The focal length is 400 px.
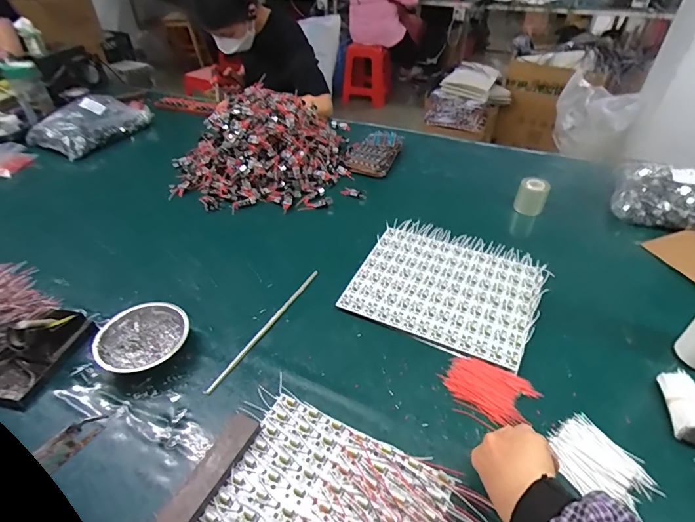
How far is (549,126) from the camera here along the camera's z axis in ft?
8.342

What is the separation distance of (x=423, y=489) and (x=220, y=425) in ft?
0.879

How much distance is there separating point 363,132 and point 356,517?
101.1 cm

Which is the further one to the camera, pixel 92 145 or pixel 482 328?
pixel 92 145

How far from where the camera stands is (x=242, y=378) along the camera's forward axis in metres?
0.601

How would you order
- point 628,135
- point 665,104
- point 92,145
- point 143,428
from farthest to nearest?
point 628,135 > point 665,104 > point 92,145 > point 143,428

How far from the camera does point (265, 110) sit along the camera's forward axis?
1033mm

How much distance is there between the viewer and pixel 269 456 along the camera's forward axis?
1.659ft

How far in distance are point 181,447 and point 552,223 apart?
0.873 m

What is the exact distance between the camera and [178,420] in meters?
0.550

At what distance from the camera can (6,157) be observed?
1.391 m

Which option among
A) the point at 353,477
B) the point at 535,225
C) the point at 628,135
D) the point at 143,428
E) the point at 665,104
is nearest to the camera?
the point at 353,477

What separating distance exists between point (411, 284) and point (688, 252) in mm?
557

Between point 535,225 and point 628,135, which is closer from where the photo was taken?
point 535,225

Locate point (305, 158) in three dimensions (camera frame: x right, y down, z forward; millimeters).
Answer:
(-108, -262, 1035)

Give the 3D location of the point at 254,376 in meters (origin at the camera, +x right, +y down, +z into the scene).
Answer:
(-0.138, 0.173, 0.603)

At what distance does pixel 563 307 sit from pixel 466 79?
2001mm

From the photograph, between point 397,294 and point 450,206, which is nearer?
point 397,294

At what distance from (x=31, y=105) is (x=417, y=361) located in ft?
6.383

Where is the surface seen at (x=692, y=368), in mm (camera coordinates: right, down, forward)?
(508, 158, 596)

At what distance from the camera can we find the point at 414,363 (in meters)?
0.609

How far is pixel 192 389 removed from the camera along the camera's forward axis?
1.937 ft

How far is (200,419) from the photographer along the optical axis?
54.8 cm
